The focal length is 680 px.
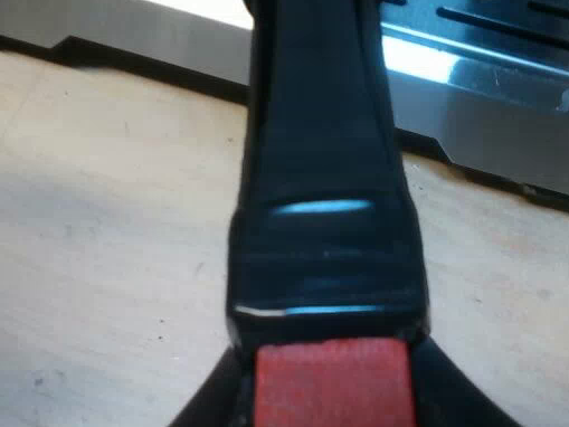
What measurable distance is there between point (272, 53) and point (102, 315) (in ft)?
0.566

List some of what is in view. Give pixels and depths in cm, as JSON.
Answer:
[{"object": "handle", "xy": [320, 165], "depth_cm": 9.3}, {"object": "wooden table", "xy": [81, 276], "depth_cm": 25.8}]

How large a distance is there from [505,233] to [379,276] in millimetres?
207

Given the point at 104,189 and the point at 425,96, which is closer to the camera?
the point at 425,96

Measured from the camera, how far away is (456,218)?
28.0 centimetres

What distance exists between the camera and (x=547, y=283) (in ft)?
0.879

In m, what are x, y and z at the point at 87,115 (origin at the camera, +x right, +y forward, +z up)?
(-0.083, 0.293, 0.041)

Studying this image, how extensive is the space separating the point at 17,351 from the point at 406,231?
0.194 m

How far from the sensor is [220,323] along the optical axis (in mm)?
251

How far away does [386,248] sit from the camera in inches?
3.46

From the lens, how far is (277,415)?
0.082 m

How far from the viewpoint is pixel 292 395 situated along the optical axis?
83 mm

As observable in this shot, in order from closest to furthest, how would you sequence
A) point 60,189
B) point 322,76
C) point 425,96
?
point 322,76 → point 425,96 → point 60,189

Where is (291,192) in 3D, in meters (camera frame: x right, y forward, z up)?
(0.001, 0.092, 0.003)

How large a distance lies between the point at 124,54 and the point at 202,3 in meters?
0.047

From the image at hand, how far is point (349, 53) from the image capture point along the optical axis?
0.103 m

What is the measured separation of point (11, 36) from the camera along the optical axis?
290 mm

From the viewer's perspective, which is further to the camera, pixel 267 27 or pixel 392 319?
pixel 267 27
